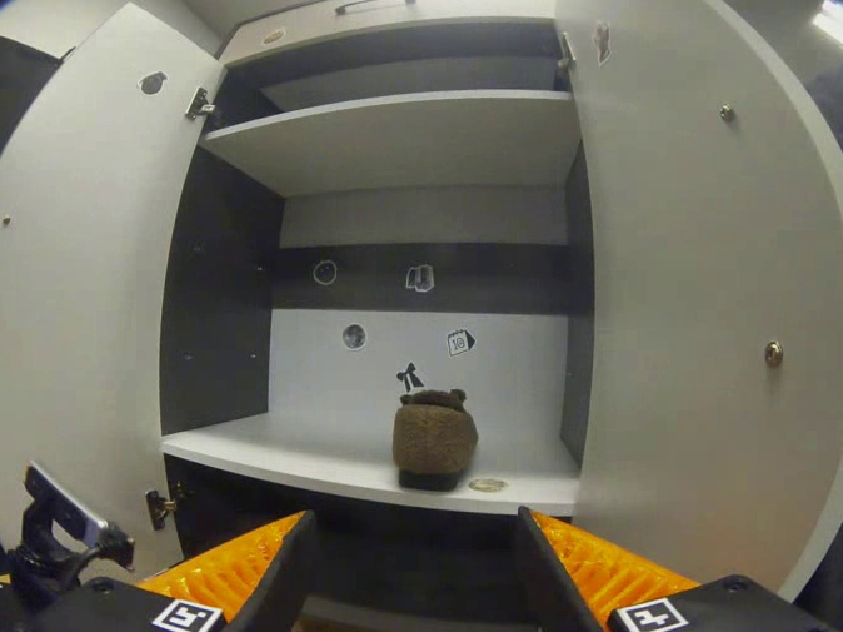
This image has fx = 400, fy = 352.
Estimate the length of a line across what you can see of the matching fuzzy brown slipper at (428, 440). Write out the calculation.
Physical span ≈ 8.3 cm
Opposite edges: (393, 440), (477, 440)
Span in the image = 477 - 393 = 84 px
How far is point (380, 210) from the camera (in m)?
0.669
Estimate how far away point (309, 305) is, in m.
0.702
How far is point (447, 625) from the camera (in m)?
0.347
